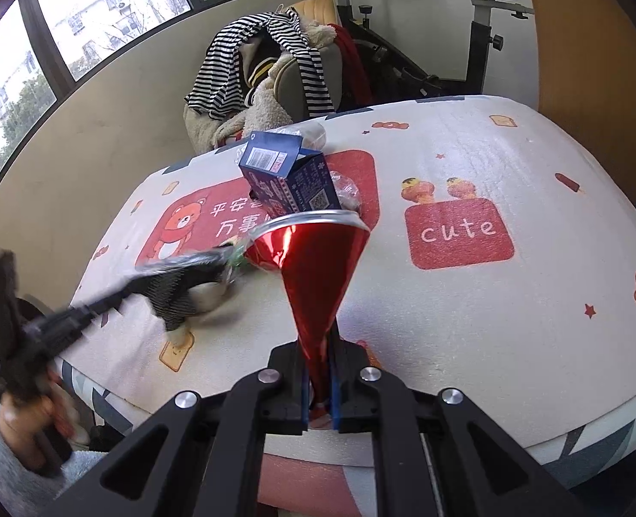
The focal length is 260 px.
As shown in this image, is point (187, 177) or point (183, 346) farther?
point (187, 177)

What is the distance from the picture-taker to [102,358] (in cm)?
25.3

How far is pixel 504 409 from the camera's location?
4.46 inches

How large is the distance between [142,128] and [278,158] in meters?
1.07

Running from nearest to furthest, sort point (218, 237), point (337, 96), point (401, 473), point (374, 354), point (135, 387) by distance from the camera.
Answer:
point (401, 473) → point (374, 354) → point (135, 387) → point (218, 237) → point (337, 96)

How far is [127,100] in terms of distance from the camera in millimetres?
728

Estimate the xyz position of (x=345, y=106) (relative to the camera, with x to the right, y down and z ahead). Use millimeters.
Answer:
(97, -542, 831)

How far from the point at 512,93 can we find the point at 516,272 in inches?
40.77

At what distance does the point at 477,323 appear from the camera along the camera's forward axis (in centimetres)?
15.6

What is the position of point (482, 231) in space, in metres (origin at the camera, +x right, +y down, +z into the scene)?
(0.144, -0.024, 0.199)

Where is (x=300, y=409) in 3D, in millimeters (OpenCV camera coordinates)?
(-5, 43, 67)

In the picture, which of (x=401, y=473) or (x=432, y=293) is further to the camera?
(x=432, y=293)

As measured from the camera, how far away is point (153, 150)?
3.018ft

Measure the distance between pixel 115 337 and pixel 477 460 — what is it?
15.43 inches

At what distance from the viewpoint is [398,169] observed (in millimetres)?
288

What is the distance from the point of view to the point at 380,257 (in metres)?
0.22

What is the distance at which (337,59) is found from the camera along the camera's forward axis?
25.88 inches

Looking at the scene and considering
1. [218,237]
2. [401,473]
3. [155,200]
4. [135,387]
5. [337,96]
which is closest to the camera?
[401,473]

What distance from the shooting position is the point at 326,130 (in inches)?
16.50

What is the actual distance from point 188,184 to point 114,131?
748mm

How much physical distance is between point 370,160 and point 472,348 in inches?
9.93

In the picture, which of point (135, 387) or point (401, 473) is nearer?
point (401, 473)

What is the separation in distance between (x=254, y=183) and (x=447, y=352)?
8.66 inches
